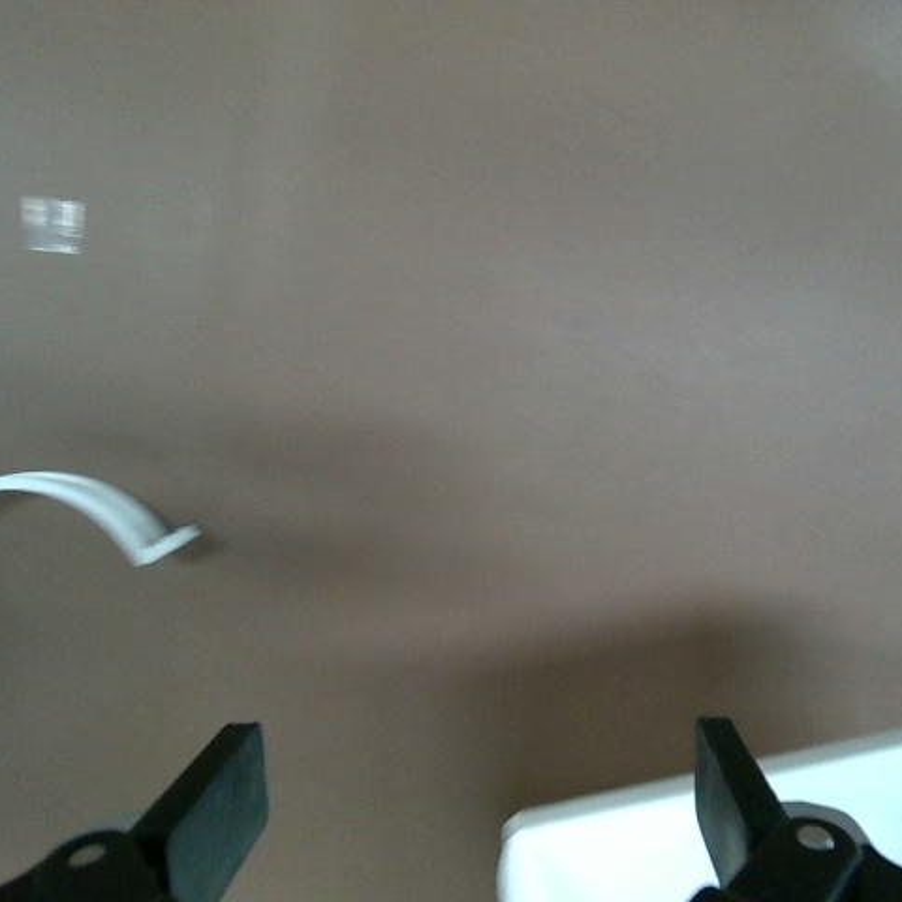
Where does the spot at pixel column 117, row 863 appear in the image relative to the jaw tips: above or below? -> Below
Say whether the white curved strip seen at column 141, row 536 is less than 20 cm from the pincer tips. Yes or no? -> No
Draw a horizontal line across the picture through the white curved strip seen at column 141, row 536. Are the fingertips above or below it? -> Below
